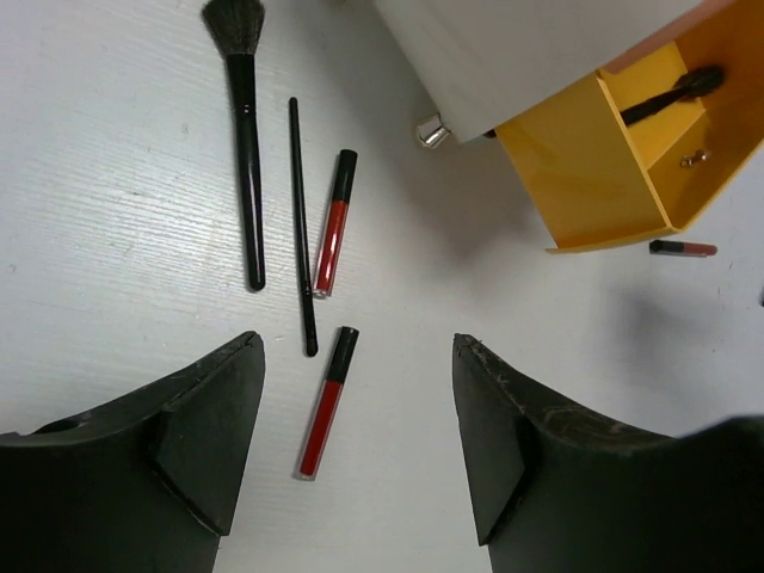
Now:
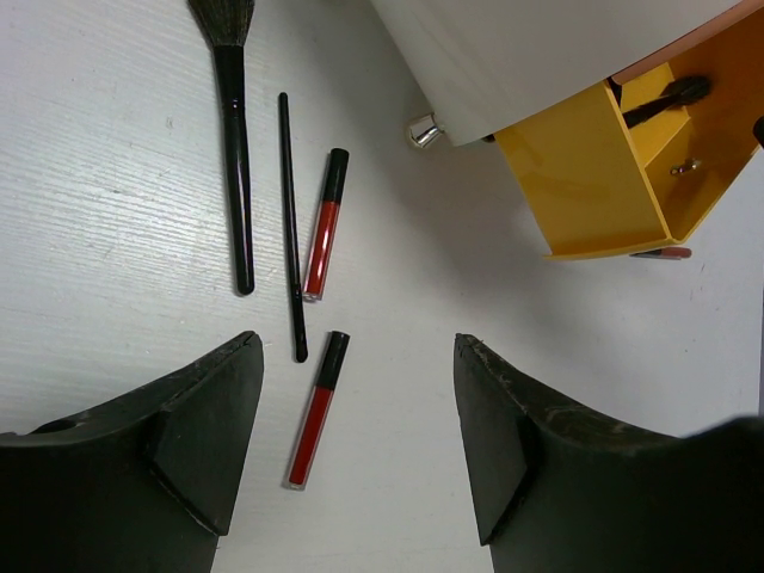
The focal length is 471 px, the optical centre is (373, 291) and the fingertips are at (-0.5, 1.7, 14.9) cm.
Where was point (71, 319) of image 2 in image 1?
[93, 313]
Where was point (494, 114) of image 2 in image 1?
[493, 109]
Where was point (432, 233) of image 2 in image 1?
[442, 230]
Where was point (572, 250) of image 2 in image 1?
[576, 243]
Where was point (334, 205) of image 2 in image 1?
[343, 204]
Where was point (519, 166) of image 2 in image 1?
[521, 160]
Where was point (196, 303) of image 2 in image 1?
[210, 299]
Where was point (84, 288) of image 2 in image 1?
[105, 284]
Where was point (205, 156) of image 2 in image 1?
[218, 159]
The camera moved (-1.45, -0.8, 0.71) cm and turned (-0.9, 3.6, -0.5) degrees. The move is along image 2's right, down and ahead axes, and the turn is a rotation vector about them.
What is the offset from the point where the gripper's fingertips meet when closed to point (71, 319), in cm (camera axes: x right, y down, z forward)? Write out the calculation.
Same point in image 1: (93, 313)
Lens distortion: small, but the point shifts too little to triangulate reliably
Depth ≈ 24.7 cm
Right of the camera ≈ -16.1 cm
Down from the camera ≈ 1.5 cm
Offset = (right, down, depth) − fingertips = (-16.1, 1.5, 24.7) − (-0.5, 1.7, 14.9) = (-15.6, -0.2, 9.8) cm
Would closing now pinch that exact spot? no
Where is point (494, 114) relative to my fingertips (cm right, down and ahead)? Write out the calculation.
Same point in image 1: (493, 109)
Lens distortion: small
Without the rotation = (493, 109) rotated by (0.9, -3.6, 0.5) degrees = (464, 104)
Shift in x = 464 − 494 = -30 px
Pixels from centre = 464 − 373 = 91 px
Depth = (focal length × move right − pixels from centre × move ahead) ÷ shift = (471 × (-1.45) − 91 × 0.71) ÷ (-30) = (-682.95 − 64.61) ÷ (-30) = -747.56 ÷ (-30) = 24.9 cm
Right of the camera = (x − centre x) × depth ÷ focal length = (494 − 373) × 24.9 ÷ 471 = 6.4 cm
Down from the camera = (y − centre y) × depth ÷ focal length = (114 − 291) × 24.9 ÷ 471 = -9.4 cm
Offset = (right, down, depth) − fingertips = (6.4, -9.4, 24.9) − (-0.5, 1.7, 14.9) = (6.9, -11.1, 10.0) cm
Would closing now pinch that exact spot? no
